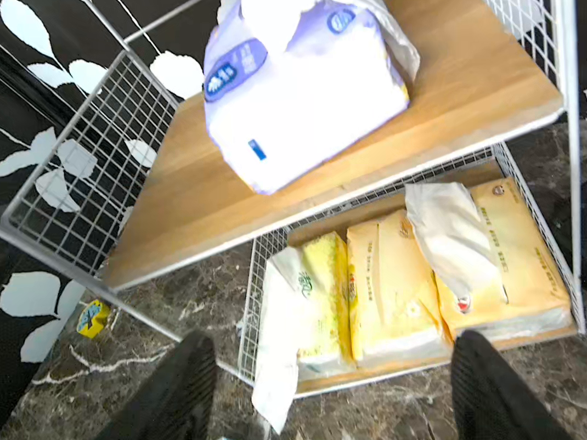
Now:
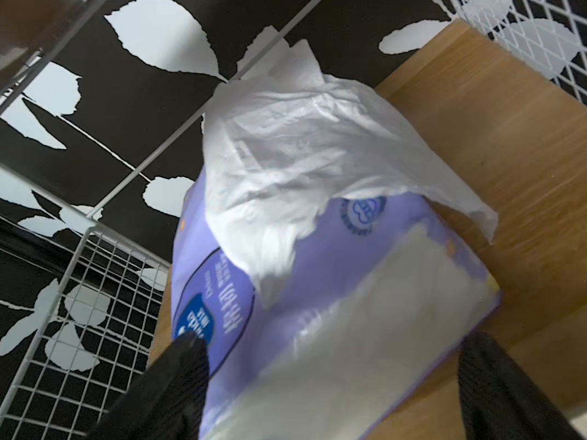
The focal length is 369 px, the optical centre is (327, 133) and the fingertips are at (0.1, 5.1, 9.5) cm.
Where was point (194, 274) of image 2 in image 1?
[224, 55]
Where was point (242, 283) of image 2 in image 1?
[259, 51]
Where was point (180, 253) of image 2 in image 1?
[212, 50]
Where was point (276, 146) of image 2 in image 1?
out of view
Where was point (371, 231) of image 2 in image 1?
[342, 32]
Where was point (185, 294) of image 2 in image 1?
[217, 64]
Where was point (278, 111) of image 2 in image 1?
out of view
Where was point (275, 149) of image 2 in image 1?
out of view
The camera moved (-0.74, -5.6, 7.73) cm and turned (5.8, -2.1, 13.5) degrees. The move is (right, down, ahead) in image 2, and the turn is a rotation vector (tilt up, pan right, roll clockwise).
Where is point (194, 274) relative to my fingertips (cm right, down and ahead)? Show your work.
In image 1: (224, 55)
Lens distortion: small, but non-square pixels can throw off triangulation
Depth ~ 13.0 cm
Right of the camera ~ -4.7 cm
Down from the camera ~ 4.6 cm
From the fingertips = (right, down, depth) - fingertips = (-4.7, 4.6, 13.0) - (0.1, 5.1, 9.5) = (-4.8, -0.5, 3.5) cm
If I closed now, would that point be between the fingertips? no
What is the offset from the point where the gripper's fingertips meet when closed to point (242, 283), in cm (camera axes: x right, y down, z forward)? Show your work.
In image 1: (259, 51)
Lens distortion: small, but non-square pixels can throw off triangulation
Depth ~ 11.7 cm
Right of the camera ~ -2.7 cm
Down from the camera ~ 4.4 cm
From the fingertips = (right, down, depth) - fingertips = (-2.7, 4.4, 11.7) - (0.1, 5.1, 9.5) = (-2.8, -0.7, 2.2) cm
If I closed now, would that point be between the fingertips? no
